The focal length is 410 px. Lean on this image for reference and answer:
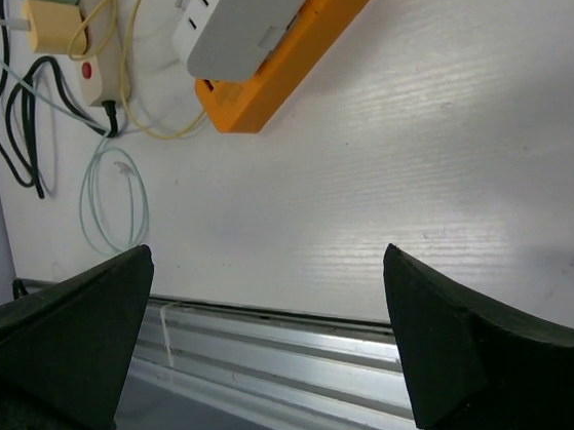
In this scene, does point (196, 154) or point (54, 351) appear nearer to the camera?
point (54, 351)

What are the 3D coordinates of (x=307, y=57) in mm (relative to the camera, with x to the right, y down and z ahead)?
(12, -93, 238)

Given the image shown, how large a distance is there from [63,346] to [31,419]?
15 millimetres

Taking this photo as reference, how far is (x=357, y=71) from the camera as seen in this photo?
0.23 meters

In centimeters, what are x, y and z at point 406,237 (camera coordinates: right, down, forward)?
(6.8, 1.3, 23.1)

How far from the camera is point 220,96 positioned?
0.27 meters

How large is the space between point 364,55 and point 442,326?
176 mm

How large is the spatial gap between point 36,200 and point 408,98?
59.4 cm

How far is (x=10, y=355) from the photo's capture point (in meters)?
0.07

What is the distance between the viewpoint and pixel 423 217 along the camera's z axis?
0.729 feet

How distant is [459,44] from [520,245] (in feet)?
0.33

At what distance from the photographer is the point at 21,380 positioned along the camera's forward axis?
7.6 centimetres

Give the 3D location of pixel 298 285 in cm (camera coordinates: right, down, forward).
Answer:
(0.8, 5.1, 29.0)

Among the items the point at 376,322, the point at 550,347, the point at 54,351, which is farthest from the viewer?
the point at 376,322

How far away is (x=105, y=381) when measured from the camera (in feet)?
0.36

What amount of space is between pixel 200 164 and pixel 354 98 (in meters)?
0.15

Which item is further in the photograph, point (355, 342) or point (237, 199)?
point (237, 199)

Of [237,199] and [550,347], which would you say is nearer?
[550,347]

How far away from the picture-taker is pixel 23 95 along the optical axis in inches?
21.66

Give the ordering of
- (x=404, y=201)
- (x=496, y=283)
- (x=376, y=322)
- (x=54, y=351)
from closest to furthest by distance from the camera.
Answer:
(x=54, y=351)
(x=496, y=283)
(x=404, y=201)
(x=376, y=322)

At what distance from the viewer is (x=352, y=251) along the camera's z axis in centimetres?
25.6

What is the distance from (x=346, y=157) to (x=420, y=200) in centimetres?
5.2

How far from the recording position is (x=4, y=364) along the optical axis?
0.07m
